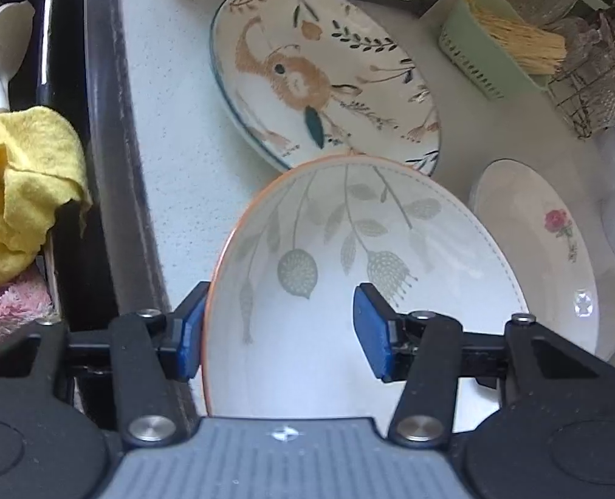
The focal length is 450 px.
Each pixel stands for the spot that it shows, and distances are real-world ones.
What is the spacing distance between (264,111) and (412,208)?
0.384 feet

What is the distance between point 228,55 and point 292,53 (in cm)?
5.7

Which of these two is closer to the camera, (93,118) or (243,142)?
(93,118)

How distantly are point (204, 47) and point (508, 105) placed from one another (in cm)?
36.2

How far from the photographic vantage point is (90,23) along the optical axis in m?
0.24

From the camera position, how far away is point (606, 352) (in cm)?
43.7

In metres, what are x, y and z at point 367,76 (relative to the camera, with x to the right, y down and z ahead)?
(0.049, -0.137, 0.344)

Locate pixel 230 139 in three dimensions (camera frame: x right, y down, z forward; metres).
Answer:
(-0.046, -0.066, 0.265)

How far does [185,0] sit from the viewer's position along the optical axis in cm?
28.0

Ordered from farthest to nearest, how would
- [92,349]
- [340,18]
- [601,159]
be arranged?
[601,159] > [340,18] > [92,349]

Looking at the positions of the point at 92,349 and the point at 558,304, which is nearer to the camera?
the point at 92,349

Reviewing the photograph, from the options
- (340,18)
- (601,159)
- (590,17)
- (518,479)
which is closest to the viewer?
(518,479)

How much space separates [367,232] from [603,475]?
0.589 feet

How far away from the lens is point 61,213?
8.46 inches

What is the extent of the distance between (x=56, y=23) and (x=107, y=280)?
0.18 metres

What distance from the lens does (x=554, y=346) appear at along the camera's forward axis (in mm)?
88

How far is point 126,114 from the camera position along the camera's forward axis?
0.23 metres

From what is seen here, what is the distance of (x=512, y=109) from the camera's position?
0.48 m

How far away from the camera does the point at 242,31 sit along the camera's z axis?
0.28 metres

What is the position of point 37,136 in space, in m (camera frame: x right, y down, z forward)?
(-0.148, -0.058, 0.214)

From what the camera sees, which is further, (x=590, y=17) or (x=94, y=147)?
(x=590, y=17)

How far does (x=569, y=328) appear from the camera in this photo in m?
0.37

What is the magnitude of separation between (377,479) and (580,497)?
0.03m
